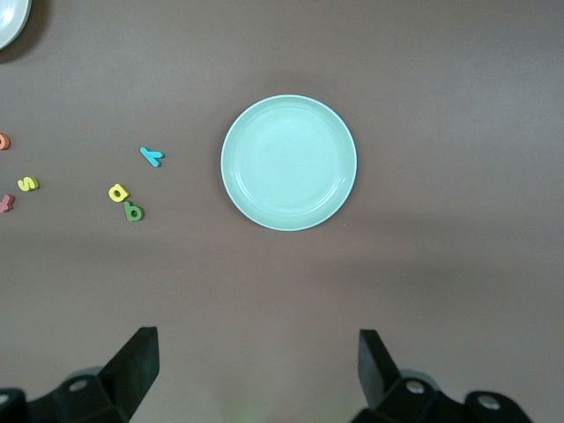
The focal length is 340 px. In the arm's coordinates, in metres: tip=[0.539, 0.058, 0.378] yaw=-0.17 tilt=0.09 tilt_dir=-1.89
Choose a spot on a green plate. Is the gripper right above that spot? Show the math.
Green plate: at (288, 153)
Going straight down, the gripper lands at: (278, 201)
Error right in the image ≈ 0.018 m
Error up in the image ≈ 0.074 m
Image right, in the arm's axes = (cos(yaw), sin(yaw)) = (cos(-0.17), sin(-0.17)) = (0.986, -0.169)
Image up, in the arm's axes = (-sin(yaw), cos(yaw)) = (0.169, 0.986)
Move = error right × image right + error up × image up = 0.018 × (0.986, -0.169) + 0.074 × (0.169, 0.986) = (0.030, 0.070) m
New position = tip + move = (0.539, 0.058) + (0.030, 0.070) = (0.569, 0.128) m
Distance to move = √(0.030² + 0.070²) = 0.076 m
Lined up (within 0.02 m)? 0.076 ≥ 0.02, so no
